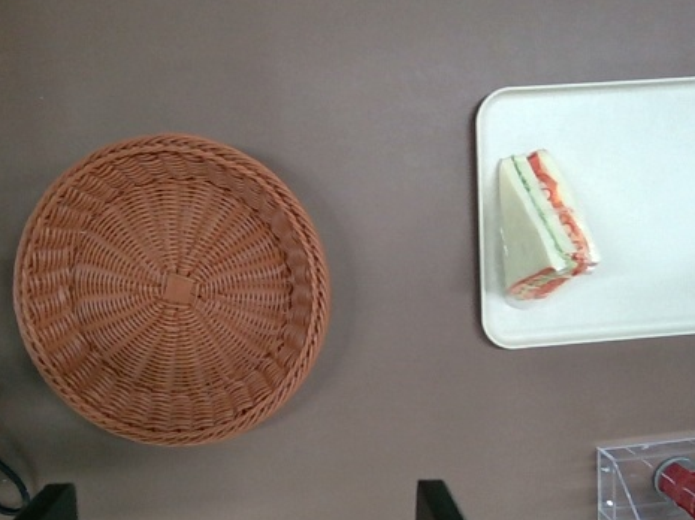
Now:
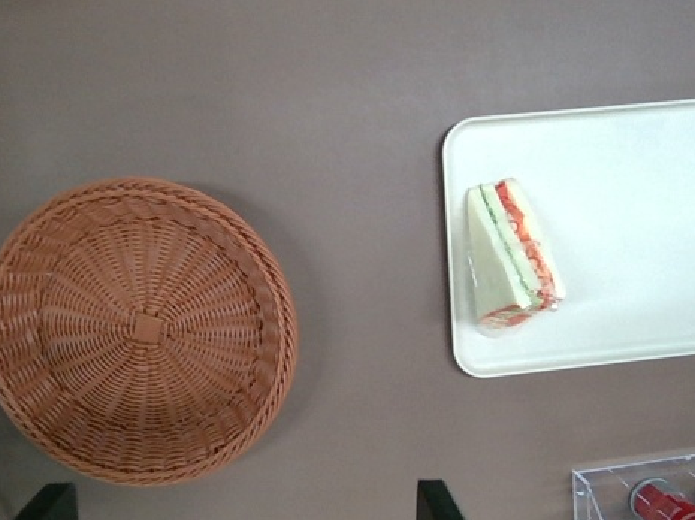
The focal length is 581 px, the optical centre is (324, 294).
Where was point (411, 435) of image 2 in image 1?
[437, 406]
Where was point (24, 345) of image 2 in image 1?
[56, 302]
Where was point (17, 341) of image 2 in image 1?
[49, 297]
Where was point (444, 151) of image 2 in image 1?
[478, 121]
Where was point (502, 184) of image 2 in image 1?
[535, 155]
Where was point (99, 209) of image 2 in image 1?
[136, 167]
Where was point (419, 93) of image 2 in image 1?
[454, 62]
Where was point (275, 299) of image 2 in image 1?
[309, 260]
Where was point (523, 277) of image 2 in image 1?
[558, 240]
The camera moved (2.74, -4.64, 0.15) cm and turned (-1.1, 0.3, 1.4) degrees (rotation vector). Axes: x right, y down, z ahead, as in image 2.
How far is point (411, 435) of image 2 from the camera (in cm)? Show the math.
In image 1: (437, 406)
Lens distortion: small
Corrected for the turn = (437, 406) rotated by (1.1, -0.3, -1.4) degrees = (436, 392)
Shift in y = 392 − 435 = -43 px
Pixels from centre = 392 − 294 = 98 px
Depth = (focal length × move down − pixels from centre × move ahead) / shift = (581 × (-4.64) − 98 × 0.15) / (-43) = (-2695.84 − 14.7) / (-43) = -2710.54 / (-43) = 63.0 cm
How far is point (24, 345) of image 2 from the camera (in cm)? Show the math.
In image 1: (56, 302)
Lens distortion: small
Corrected for the turn = (56, 302) rotated by (1.1, -0.3, -1.4) degrees = (52, 297)
Shift in y = 297 − 345 = -48 px
Pixels from centre = 297 − 294 = 3 px
Depth = (focal length × move down − pixels from centre × move ahead) / shift = (581 × (-4.64) − 3 × 0.15) / (-48) = (-2695.84 − 0.45) / (-48) = -2696.29 / (-48) = 56.2 cm
